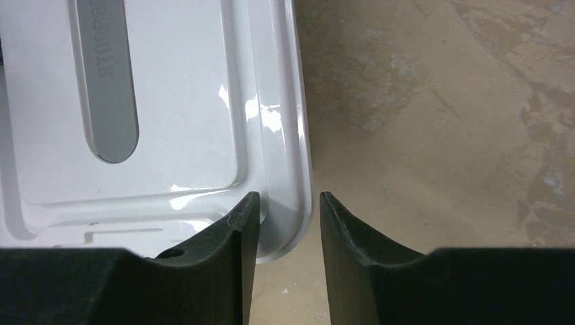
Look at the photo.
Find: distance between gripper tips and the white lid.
5 cm
